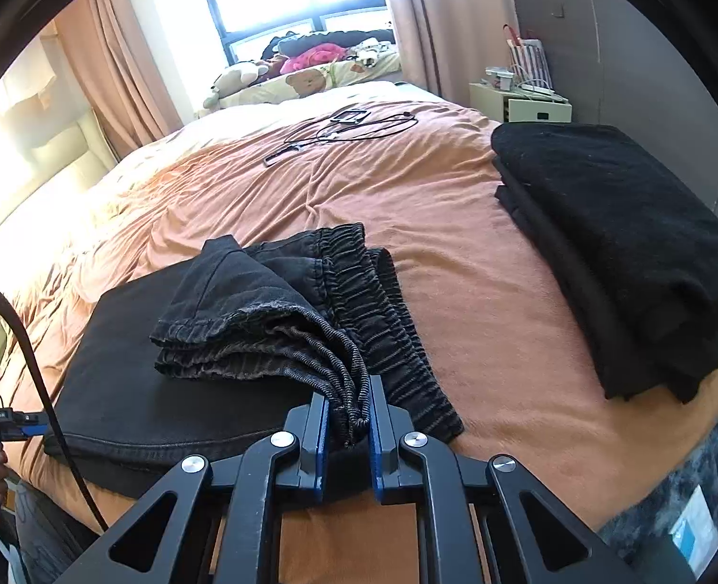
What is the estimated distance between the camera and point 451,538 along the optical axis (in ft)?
0.13

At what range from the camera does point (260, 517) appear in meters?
0.04

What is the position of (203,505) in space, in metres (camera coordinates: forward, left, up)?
(0.049, 0.036, -0.050)

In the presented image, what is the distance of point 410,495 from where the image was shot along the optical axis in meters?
0.06

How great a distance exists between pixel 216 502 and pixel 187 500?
0.01 metres

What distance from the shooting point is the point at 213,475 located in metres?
0.06

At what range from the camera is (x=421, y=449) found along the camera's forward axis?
0.07m

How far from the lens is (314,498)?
61 mm

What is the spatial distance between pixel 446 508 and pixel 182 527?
56 mm

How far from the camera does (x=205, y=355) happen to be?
0.527 feet

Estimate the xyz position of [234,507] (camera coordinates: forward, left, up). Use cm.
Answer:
(4.7, 2.6, -4.6)

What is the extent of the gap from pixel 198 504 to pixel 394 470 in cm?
5.0

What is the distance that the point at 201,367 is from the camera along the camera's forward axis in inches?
6.45

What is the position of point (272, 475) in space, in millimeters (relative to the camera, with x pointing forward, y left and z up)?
(59, 20, -44)

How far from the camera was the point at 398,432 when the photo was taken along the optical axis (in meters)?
0.08
